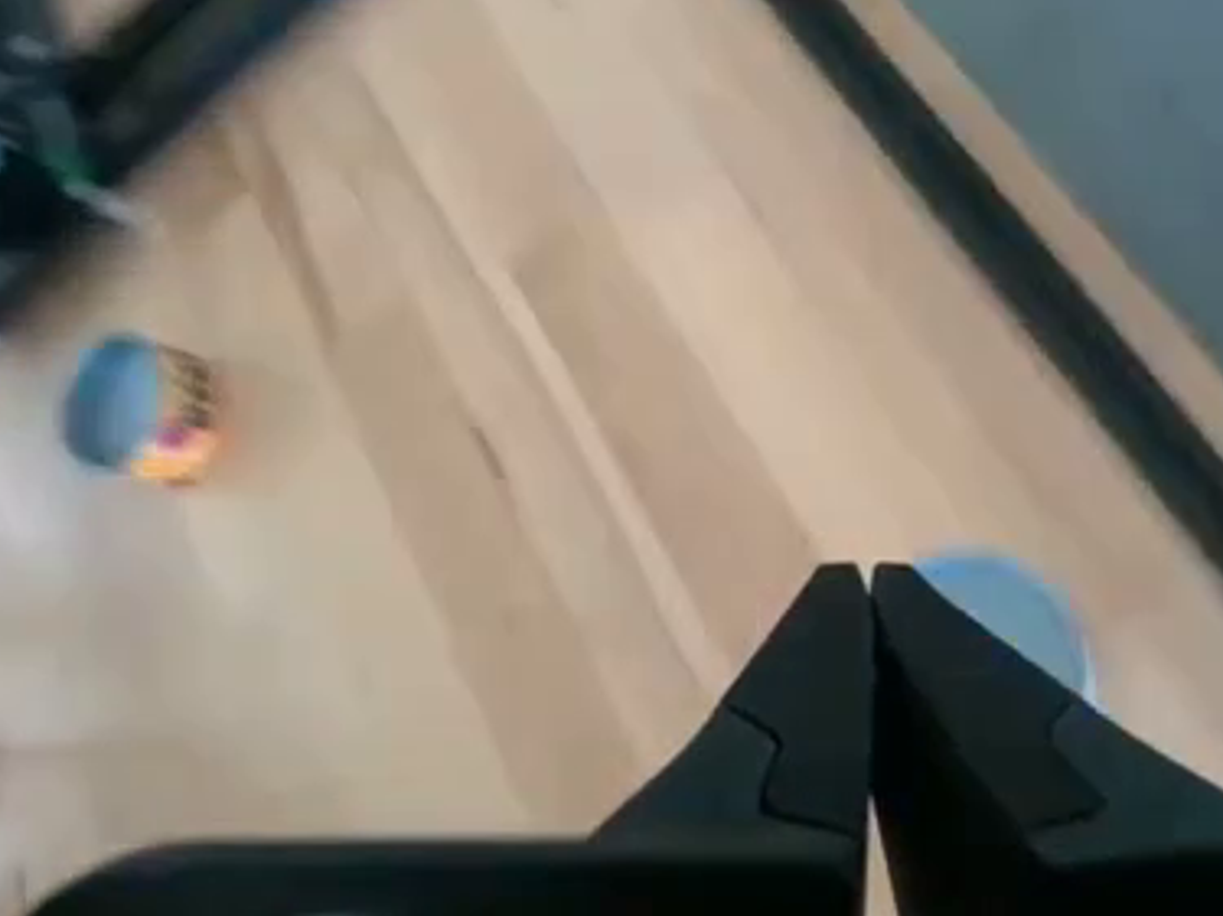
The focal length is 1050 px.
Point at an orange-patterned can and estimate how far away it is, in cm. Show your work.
Location: (145, 396)
Endpoints: (72, 385), (220, 435)
Span in the image = √((220 - 72)² + (435 - 385)²) = 156 px
Real span ≈ 7.2 cm
Depth = focal length · real span / span in the image = 1050 · 7.2 / 156 = 48.5 cm
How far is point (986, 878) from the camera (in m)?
0.062
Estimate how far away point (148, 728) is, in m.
0.452
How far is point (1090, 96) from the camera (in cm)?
122.5
